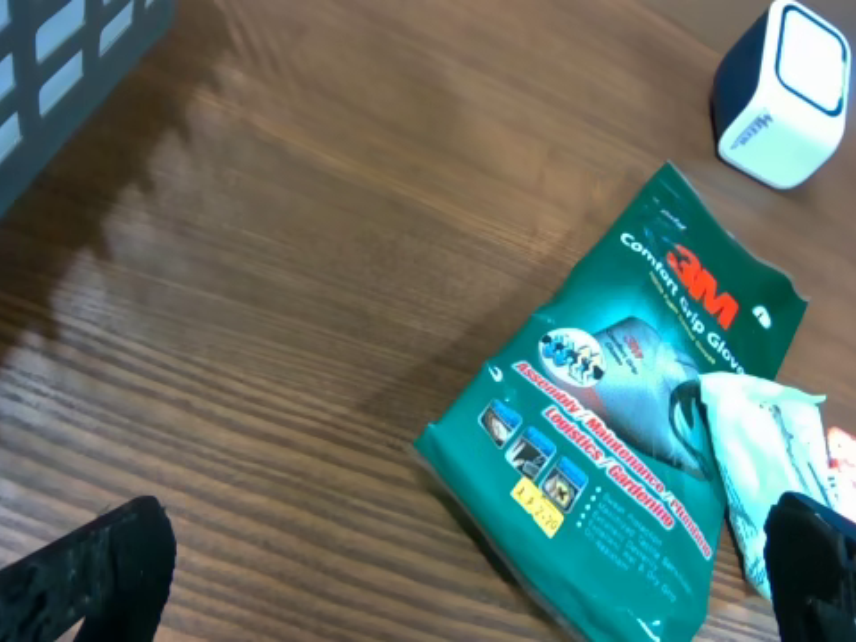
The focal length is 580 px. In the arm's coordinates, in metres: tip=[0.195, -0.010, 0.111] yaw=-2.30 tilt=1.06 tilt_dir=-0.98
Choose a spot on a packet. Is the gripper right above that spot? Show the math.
Packet: at (567, 452)
Spot straight below the gripper: (309, 603)
Error right in the picture ≈ 0.087 m
Error up in the picture ≈ 0.057 m
Picture right, in the arm's axes = (cos(yaw), sin(yaw)) = (cos(-2.30), sin(-2.30)) = (-0.666, -0.746)
Picture up, in the arm's axes = (-sin(yaw), cos(yaw)) = (0.746, -0.666)
Move = error right × picture right + error up × picture up = 0.087 × (-0.666, -0.746) + 0.057 × (0.746, -0.666) = (-0.015, -0.103) m
New position = tip + move = (0.195, -0.010) + (-0.015, -0.103) = (0.180, -0.113) m
Distance to move = √((-0.015)² + (-0.103)²) = 0.104 m
Lined up (within 0.02 m)? 0.104 ≥ 0.02, so no
